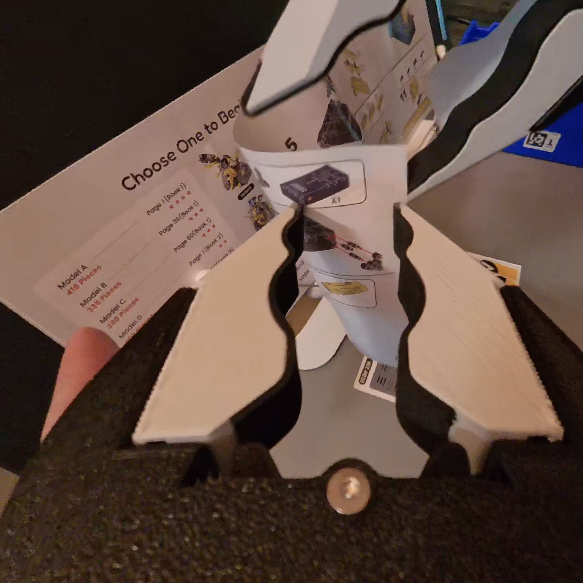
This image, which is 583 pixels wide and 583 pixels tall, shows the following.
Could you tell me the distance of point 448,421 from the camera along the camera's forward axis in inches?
2.60

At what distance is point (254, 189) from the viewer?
0.20 metres

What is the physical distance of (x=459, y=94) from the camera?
137 mm

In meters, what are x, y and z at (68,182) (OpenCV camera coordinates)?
(-0.077, -0.041, 0.148)

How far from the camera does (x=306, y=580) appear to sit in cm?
4.9

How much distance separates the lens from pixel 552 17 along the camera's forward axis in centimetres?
9.7

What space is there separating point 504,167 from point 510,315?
1.654 feet

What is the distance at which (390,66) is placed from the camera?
274 millimetres

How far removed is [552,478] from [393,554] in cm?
2.7

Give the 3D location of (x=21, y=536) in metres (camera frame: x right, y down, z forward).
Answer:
(-0.034, 0.031, 0.062)

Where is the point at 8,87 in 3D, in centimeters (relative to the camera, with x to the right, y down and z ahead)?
(-8.8, -6.7, 13.2)

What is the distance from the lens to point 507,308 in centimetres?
8.1

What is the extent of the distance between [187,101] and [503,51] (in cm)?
13.2

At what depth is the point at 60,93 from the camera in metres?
0.14

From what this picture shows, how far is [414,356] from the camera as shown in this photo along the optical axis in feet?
0.25

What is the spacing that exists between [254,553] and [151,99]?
16.4 cm
